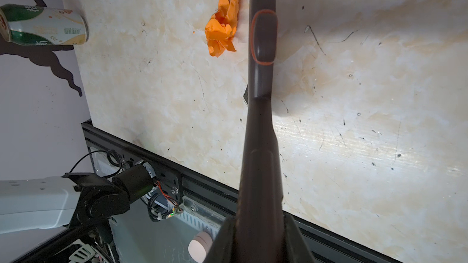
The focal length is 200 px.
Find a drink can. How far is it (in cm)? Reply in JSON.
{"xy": [29, 25], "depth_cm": 35.4}
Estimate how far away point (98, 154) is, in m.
0.571
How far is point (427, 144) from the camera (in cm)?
18.8
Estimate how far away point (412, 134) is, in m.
0.192
